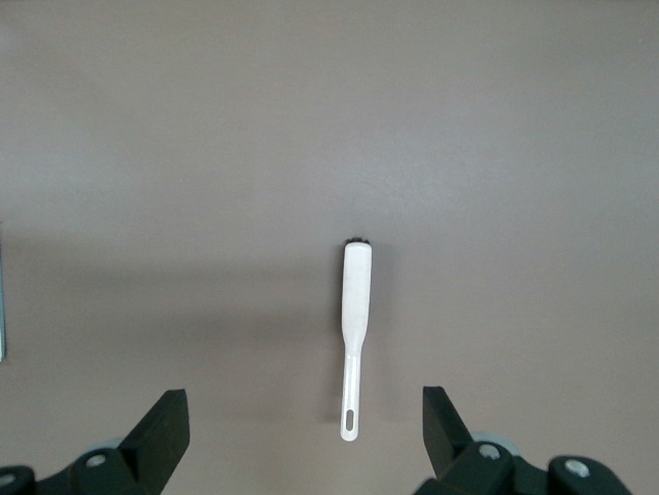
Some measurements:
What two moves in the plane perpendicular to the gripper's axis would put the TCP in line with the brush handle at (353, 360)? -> 0.046m right, then 0.146m down
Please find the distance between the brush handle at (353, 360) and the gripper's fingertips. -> 0.422m
